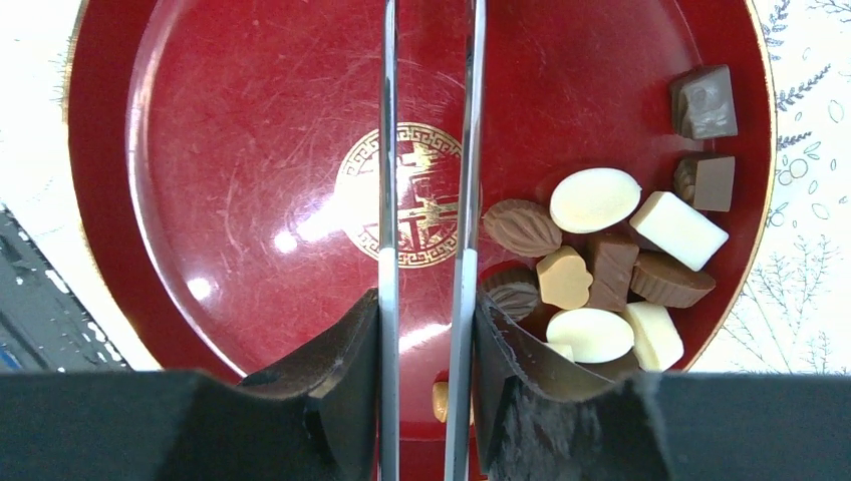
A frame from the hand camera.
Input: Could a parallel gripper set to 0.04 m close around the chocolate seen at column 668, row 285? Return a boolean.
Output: true
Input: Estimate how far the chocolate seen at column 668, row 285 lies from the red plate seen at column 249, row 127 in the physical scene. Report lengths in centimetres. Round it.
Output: About 20 cm.
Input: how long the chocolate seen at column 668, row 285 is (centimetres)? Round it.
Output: Roughly 3 cm at its longest.
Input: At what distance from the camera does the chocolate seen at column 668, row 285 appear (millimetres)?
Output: Approximately 189 mm.
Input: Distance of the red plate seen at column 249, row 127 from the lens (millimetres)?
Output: About 204 mm from the camera.
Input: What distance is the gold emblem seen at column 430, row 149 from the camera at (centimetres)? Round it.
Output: Approximately 20 cm.
